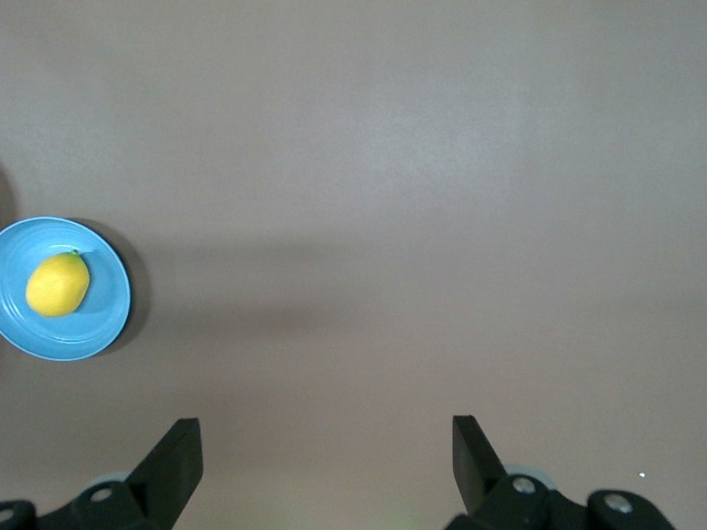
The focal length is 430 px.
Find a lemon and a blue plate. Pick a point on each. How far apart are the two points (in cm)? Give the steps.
Lemon: pixel (57, 286), depth: about 53.0 cm
Blue plate: pixel (72, 337), depth: about 59.3 cm
Offset in the image plane: about 7.8 cm
Depth offset = 59.3 - 53.0 = 6.3 cm
Distance = sqrt(offset in the image plane^2 + depth offset^2) = sqrt(7.8^2 + 6.3^2) = 10.0 cm
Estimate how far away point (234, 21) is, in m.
0.535
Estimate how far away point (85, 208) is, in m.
0.573
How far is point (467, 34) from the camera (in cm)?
54.0
